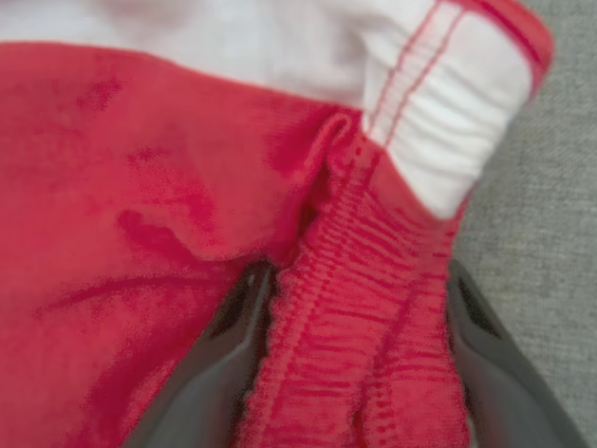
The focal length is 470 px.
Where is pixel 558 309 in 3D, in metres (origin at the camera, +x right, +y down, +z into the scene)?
(0.052, 0.017, 0.090)

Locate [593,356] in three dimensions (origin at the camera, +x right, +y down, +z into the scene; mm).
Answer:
(57, 26, 87)

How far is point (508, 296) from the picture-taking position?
0.305 ft

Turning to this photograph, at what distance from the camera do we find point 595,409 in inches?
3.34

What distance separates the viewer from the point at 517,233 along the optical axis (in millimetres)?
95

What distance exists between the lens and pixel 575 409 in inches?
3.37

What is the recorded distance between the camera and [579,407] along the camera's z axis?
8.6 centimetres

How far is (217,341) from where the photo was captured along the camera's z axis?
3.24 inches

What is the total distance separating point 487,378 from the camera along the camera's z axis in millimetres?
73

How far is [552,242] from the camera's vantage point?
93 mm

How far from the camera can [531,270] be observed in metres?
0.093

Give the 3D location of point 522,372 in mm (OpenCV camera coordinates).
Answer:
(36, 24, 73)
